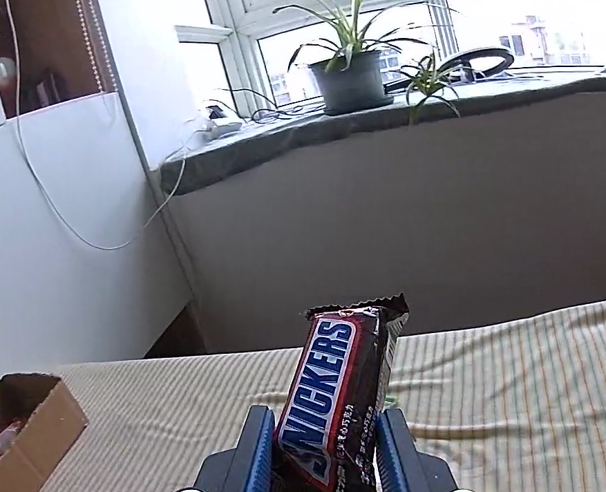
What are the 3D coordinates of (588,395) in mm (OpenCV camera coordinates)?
(229, 111, 269)

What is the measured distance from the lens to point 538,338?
13.87 inches

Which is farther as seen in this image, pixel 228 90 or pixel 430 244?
pixel 228 90

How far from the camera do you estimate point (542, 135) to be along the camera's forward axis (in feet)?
2.152

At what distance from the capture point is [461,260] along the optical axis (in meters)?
0.781

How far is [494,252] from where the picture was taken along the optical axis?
757 mm

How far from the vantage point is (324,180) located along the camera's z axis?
2.617 feet

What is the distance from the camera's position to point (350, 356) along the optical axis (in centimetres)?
11.5

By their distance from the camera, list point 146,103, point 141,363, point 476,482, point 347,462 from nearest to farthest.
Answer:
1. point 347,462
2. point 476,482
3. point 141,363
4. point 146,103

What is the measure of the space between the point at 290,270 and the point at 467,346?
1.814 feet

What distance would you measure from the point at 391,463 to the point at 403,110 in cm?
70.9

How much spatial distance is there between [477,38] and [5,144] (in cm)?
141.0

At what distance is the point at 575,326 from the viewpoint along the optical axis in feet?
1.133

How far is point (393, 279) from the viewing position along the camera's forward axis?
0.832 m

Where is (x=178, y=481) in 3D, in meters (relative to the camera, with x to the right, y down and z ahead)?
(-0.109, 0.196, 0.311)

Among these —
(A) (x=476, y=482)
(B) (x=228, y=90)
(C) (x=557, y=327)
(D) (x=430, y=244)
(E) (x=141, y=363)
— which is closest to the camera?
(A) (x=476, y=482)

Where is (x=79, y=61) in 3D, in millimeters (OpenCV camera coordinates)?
(-485, -422, 780)

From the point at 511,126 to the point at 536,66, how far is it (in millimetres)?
840

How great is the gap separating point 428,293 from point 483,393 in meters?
0.519

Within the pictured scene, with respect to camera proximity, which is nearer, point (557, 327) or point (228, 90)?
point (557, 327)

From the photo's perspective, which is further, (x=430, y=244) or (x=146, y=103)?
(x=146, y=103)

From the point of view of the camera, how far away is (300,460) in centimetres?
9.9

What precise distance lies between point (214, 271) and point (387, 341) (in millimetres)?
860
